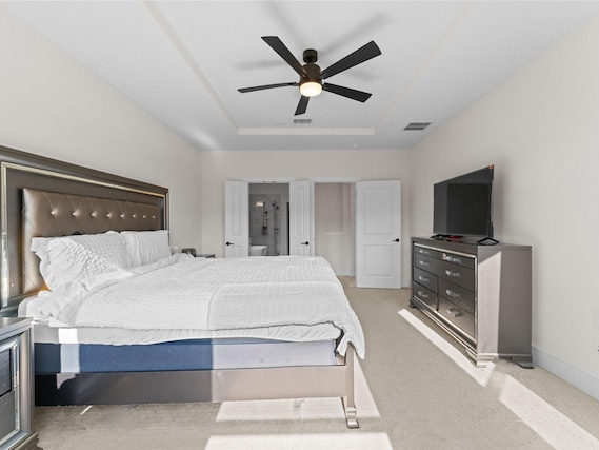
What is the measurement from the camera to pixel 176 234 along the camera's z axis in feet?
14.6

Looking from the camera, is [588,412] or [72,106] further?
[72,106]

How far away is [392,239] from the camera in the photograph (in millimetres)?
5310

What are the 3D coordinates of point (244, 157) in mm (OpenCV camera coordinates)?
(-1027, -1284, 5532)

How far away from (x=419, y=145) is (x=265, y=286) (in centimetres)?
425

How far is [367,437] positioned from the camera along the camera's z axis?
5.27ft

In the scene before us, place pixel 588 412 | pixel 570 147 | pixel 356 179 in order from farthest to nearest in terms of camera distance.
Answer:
pixel 356 179 → pixel 570 147 → pixel 588 412

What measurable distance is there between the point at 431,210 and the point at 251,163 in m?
3.33

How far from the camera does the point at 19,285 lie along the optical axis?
6.29ft

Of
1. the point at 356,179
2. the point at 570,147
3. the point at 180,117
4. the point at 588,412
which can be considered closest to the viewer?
the point at 588,412

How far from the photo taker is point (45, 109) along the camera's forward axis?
2270 mm

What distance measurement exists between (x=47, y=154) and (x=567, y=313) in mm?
4172

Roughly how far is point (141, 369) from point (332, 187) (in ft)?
18.9

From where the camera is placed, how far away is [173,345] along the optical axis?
1786 mm

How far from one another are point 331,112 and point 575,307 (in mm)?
3268

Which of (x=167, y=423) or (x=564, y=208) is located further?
(x=564, y=208)

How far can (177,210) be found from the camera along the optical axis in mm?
4498

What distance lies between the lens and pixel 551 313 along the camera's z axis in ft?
7.45

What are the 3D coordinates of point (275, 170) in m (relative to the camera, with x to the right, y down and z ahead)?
(-0.45, -1.04, 5.51)

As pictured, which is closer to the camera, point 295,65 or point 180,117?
point 295,65

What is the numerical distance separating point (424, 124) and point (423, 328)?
9.29 feet

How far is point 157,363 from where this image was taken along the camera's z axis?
70.3 inches

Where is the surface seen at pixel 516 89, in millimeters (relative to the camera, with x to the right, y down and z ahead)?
(2076, -1296, 2654)
